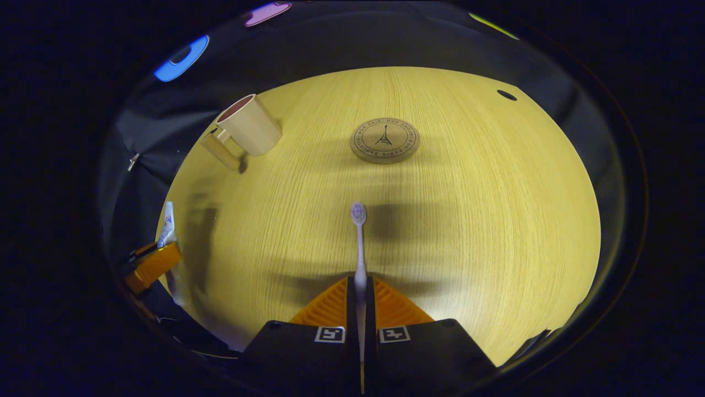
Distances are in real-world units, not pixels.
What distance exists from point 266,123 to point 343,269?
10.17 inches

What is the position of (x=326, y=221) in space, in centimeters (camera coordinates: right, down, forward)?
(-2.9, 2.1, 18.4)

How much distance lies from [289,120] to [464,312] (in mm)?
410

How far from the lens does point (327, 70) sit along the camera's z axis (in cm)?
36.0

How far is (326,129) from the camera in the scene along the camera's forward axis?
0.246m

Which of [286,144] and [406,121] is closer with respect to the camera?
[406,121]

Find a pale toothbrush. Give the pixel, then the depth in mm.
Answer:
(358, 237), 162 mm

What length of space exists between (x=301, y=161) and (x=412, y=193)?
152 millimetres

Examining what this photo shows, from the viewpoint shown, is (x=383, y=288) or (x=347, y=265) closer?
(x=383, y=288)

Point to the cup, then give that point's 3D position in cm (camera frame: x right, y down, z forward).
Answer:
(248, 126), at (-15.7, -13.1, 20.6)

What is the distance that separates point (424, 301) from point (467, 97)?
38.2 centimetres

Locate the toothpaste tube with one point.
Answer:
[167,225]

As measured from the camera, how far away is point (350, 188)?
0.636ft

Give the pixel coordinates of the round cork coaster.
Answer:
(384, 140)

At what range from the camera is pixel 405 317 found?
7.8 centimetres

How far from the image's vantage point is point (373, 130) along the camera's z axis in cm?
22.4

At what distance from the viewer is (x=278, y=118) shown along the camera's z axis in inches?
11.79

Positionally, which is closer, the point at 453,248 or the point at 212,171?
the point at 453,248

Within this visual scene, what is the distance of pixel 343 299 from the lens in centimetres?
10.4

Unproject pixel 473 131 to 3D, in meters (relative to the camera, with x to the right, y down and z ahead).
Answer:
(0.173, -0.118, 0.191)

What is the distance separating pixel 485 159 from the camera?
170mm
